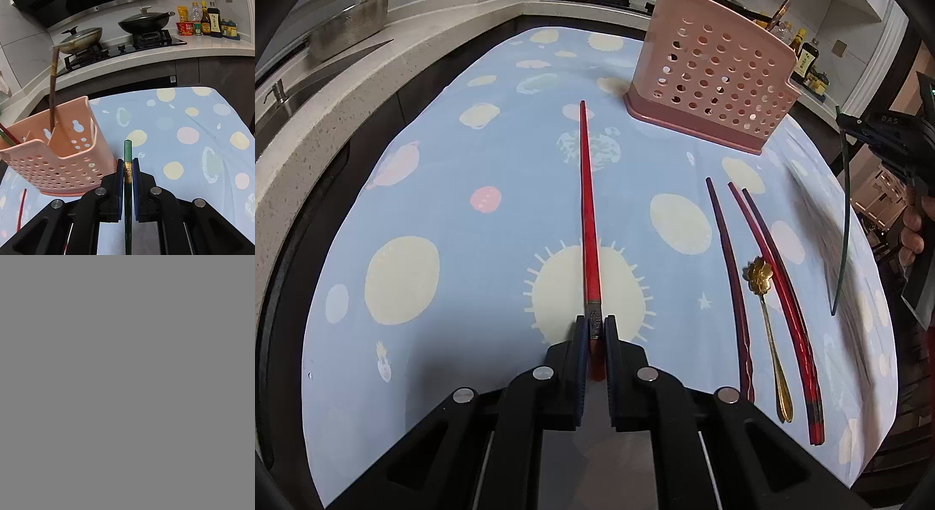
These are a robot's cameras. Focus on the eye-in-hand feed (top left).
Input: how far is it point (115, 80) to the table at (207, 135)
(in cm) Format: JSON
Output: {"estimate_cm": 48.4}
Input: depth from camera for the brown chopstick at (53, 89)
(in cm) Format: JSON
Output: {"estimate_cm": 16.1}
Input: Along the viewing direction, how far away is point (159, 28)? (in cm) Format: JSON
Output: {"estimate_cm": 65.4}
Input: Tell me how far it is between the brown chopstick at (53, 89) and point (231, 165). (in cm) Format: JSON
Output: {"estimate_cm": 29.8}
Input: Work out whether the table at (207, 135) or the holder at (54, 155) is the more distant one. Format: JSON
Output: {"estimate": "table"}
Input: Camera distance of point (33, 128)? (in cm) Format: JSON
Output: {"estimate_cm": 19.7}
